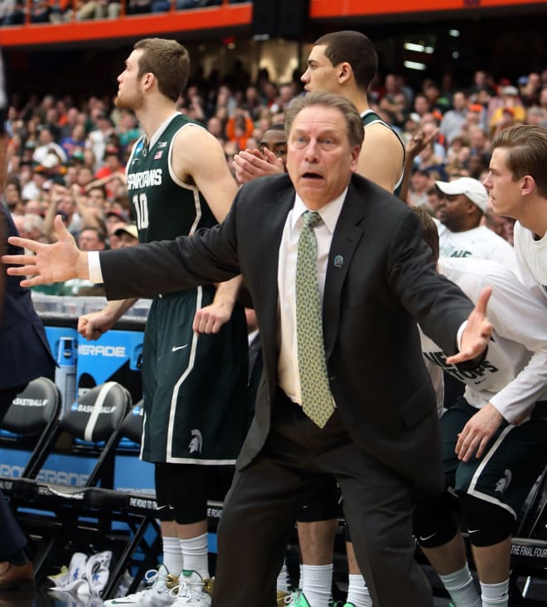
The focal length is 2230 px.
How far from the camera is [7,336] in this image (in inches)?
417

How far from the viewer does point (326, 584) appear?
359 inches

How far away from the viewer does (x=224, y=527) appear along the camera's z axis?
278 inches

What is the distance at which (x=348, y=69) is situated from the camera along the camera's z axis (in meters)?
9.12

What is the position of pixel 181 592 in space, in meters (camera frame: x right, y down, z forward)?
(-0.39, 1.22, 9.39)

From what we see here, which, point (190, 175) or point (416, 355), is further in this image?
point (190, 175)

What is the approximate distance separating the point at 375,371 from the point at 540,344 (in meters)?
1.93

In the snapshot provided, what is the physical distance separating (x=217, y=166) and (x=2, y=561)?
8.35ft

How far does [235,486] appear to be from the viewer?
7.18m

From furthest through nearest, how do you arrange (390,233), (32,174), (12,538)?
(32,174) > (12,538) > (390,233)

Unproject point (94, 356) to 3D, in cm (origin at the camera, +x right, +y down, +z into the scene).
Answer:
(-104, 31, 1299)

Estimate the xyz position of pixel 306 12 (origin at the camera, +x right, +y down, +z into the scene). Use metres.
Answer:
(0.62, -5.49, 41.97)

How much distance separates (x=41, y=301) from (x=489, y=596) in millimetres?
7004

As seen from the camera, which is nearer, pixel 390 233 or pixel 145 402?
pixel 390 233

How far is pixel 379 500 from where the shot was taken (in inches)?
264

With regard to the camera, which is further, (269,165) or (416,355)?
(269,165)

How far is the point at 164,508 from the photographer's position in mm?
9687

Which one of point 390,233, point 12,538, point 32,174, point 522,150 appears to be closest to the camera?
point 390,233

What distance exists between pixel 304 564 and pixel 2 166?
186 inches

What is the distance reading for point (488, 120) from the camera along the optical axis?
101ft

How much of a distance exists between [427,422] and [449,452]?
2.16 m

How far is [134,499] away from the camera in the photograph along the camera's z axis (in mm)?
10891

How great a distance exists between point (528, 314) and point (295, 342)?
6.11 ft
